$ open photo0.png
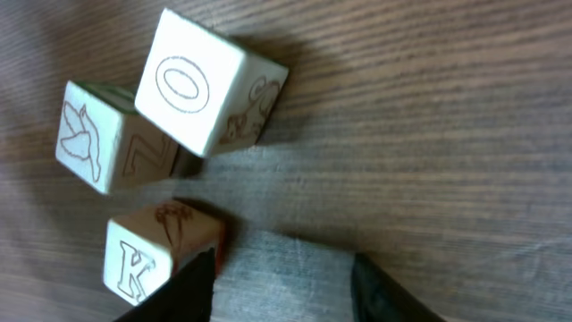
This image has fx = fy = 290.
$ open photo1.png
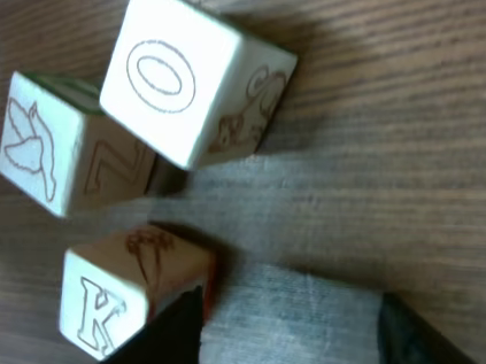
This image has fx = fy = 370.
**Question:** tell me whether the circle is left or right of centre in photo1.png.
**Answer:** left

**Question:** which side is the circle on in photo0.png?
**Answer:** left

